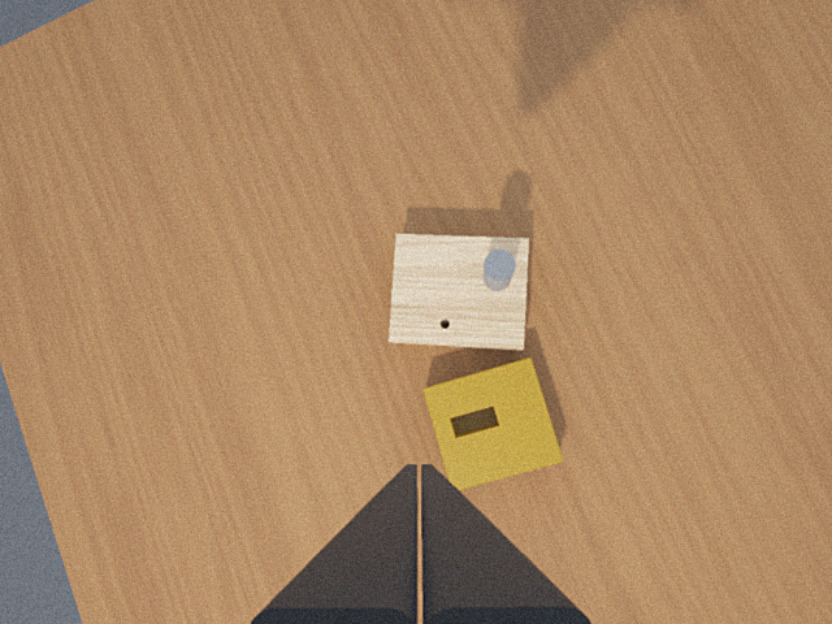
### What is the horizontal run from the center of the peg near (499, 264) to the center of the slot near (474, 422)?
88 mm.

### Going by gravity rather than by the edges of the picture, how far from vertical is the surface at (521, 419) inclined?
90°.

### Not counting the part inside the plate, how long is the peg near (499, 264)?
42 mm.

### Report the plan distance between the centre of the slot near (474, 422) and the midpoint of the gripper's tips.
14 mm.

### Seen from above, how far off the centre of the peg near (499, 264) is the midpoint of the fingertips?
93 mm.

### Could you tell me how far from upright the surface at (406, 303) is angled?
90°.

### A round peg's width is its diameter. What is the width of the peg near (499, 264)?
17 mm.

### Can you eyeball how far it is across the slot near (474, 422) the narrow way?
12 mm.

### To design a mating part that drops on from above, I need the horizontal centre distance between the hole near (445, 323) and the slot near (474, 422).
61 mm.

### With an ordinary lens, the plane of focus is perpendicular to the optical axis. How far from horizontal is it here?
8°.

